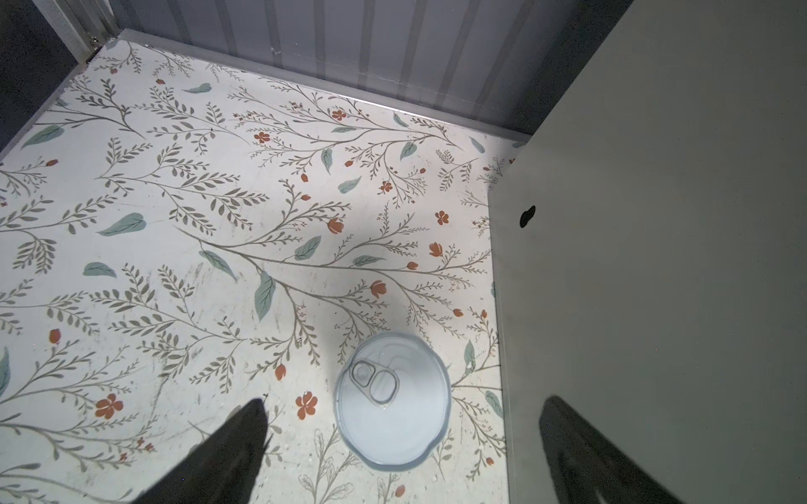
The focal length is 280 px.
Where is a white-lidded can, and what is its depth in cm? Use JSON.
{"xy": [393, 385], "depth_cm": 18.0}
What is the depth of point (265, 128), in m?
0.31
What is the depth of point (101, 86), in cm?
28.9
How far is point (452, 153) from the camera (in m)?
0.36
